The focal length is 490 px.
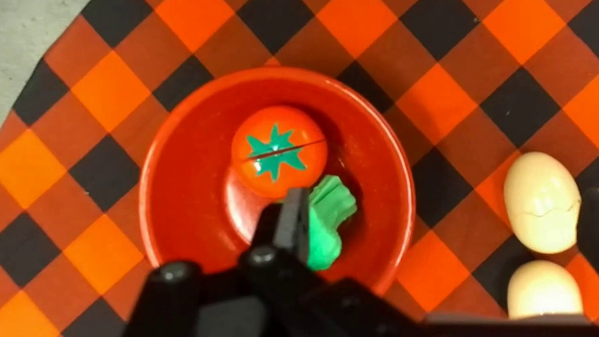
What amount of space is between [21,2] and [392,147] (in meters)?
1.106

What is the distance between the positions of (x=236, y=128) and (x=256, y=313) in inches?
8.85

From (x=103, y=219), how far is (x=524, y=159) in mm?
285

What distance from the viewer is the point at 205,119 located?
0.307 m

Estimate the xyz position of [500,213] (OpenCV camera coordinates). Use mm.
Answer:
(136, 31, 322)

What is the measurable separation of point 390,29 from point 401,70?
2.9cm

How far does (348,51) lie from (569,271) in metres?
0.211

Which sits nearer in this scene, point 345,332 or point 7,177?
point 345,332

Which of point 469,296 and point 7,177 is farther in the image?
point 7,177

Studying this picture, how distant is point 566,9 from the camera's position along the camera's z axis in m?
0.308

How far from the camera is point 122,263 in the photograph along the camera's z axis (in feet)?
1.180

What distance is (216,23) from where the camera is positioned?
34.1cm

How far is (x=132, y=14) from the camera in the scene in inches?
13.72

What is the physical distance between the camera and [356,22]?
0.328 metres

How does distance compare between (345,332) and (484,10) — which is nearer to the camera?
(345,332)

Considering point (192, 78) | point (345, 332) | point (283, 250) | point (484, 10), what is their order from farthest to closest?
point (192, 78), point (484, 10), point (283, 250), point (345, 332)

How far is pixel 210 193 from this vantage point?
340 millimetres

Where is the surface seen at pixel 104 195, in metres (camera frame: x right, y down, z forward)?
(-0.134, 0.019, 0.358)

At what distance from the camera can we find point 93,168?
0.358 metres

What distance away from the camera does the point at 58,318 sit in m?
0.368

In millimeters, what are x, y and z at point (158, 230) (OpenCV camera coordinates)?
(-83, 36, 303)

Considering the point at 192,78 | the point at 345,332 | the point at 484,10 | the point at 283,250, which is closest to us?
the point at 345,332

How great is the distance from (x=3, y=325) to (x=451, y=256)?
12.48 inches
